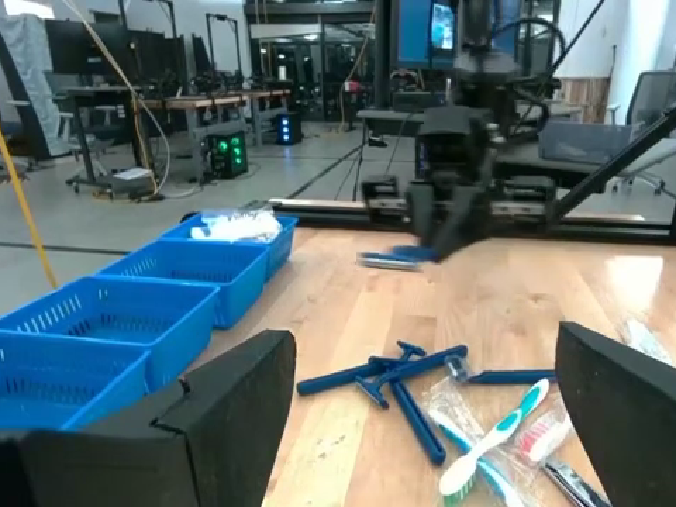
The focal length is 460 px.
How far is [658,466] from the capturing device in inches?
2.62

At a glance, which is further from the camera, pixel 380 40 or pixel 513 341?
pixel 380 40

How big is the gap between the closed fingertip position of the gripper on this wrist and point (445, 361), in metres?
0.32

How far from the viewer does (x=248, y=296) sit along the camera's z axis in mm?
516

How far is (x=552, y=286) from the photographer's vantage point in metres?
0.55

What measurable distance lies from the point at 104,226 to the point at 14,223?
2.762 feet

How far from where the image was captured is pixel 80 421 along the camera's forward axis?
294 millimetres

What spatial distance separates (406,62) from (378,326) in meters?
0.97

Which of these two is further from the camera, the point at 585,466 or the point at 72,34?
the point at 72,34

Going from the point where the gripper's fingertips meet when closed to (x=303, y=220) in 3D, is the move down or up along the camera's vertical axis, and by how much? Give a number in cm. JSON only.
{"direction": "up", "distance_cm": 7.8}

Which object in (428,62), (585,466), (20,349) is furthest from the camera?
(428,62)

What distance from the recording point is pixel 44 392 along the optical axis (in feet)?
1.28

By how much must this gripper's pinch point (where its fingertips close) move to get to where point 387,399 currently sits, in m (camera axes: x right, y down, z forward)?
(0.021, 0.099, 0.263)

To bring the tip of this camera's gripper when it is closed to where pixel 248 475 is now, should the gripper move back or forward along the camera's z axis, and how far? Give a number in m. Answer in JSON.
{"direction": "back", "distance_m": 0.029}

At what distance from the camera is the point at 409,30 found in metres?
1.19

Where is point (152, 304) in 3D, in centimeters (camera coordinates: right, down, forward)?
(-18.4, 5.2, 47.5)

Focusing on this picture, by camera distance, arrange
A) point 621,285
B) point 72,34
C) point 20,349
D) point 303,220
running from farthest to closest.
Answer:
1. point 72,34
2. point 303,220
3. point 621,285
4. point 20,349

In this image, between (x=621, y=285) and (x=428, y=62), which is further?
(x=428, y=62)

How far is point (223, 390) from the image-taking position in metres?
0.07

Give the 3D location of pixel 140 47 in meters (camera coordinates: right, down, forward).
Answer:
(-1.600, -1.683, 3.887)

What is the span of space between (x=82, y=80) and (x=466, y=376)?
4333 millimetres

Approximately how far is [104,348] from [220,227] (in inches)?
11.34

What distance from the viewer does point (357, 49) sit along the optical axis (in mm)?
4861

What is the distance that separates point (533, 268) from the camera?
0.60 meters

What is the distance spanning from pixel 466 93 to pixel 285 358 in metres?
0.41

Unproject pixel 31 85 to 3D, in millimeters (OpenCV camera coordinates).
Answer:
(-3250, -1797, 5194)

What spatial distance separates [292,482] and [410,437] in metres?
0.09
